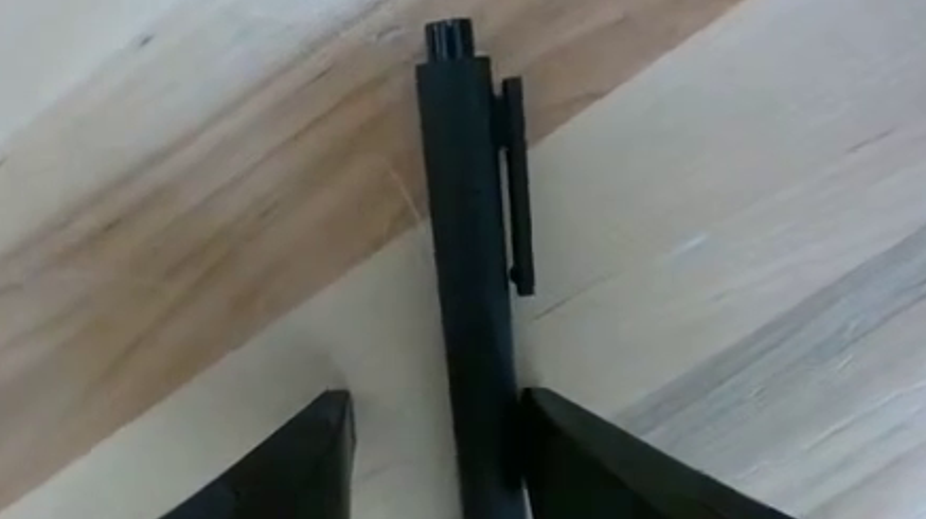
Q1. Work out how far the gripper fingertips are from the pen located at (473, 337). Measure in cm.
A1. About 2.0 centimeters.

